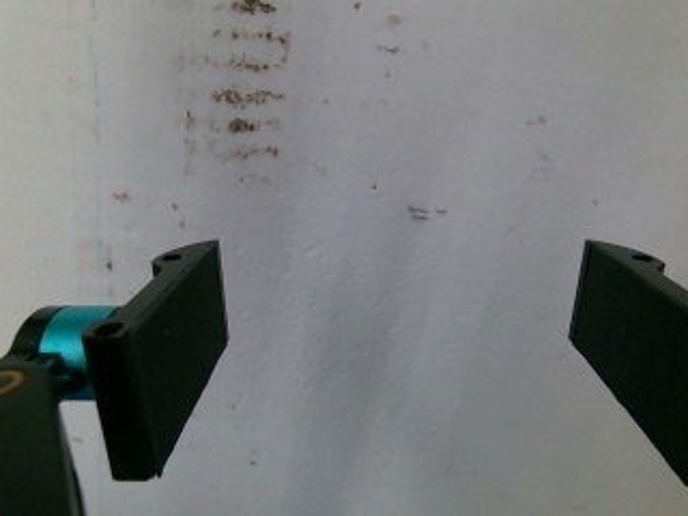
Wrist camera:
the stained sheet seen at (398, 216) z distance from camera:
19.7 cm.
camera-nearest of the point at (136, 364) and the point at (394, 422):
The point at (136, 364).
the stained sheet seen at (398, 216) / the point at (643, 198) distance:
10.2 cm.
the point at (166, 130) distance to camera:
19.5 cm.
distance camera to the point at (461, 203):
19.4 cm.
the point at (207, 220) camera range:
20.2 cm.
